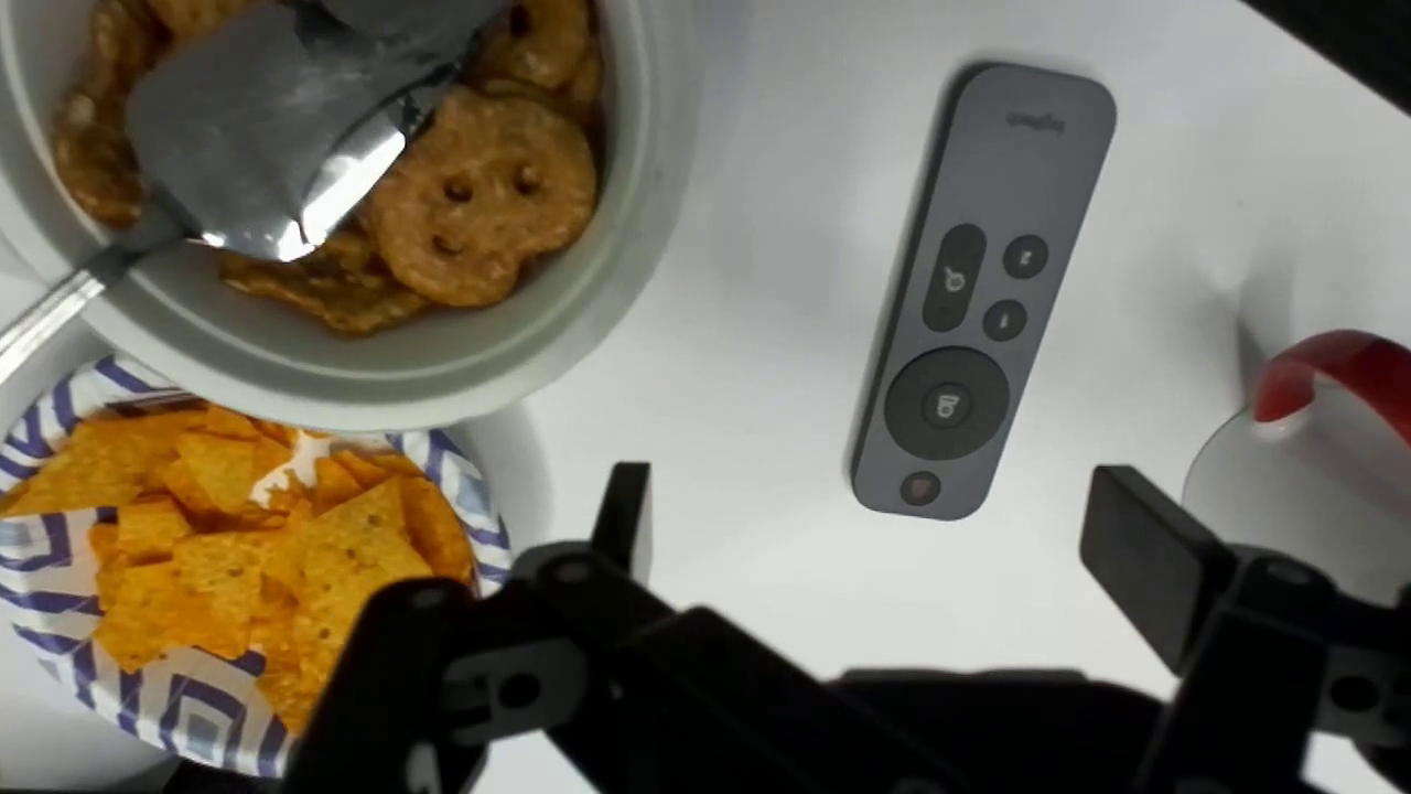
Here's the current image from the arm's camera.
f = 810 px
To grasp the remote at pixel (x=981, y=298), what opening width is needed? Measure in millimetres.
The remote at pixel (x=981, y=298): about 51 millimetres.
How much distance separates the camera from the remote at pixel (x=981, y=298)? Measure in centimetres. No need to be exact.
Estimated at 24 centimetres.
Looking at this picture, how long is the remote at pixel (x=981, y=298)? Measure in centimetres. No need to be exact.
It comes to about 14 centimetres.
